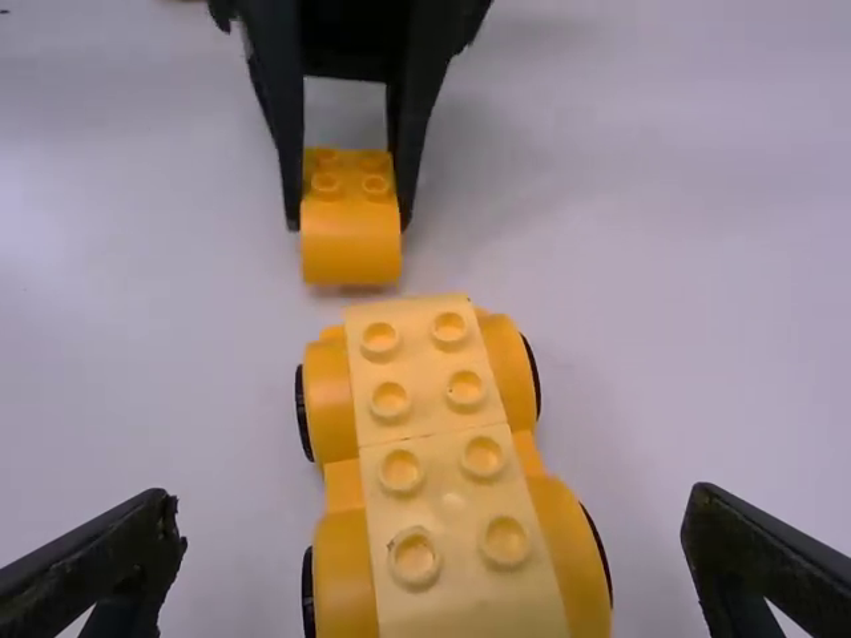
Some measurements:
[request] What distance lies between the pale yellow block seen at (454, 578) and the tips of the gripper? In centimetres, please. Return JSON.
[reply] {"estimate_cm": 1.1}
